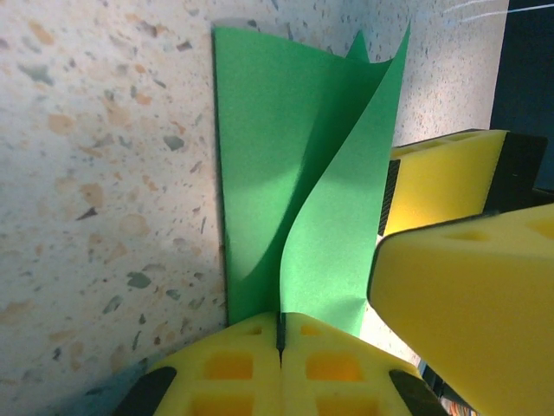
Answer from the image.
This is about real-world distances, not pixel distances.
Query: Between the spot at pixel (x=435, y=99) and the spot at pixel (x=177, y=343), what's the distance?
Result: Roughly 216mm.
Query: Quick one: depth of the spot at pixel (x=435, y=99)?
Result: Maybe 218mm.
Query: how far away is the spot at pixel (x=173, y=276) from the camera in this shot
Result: The depth is 69mm.
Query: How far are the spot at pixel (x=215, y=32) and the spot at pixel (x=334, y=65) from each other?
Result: Straight line: 43mm.
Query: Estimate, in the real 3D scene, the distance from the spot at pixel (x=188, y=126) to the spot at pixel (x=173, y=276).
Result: roughly 30mm
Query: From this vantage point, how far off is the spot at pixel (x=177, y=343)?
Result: Depth: 73mm.
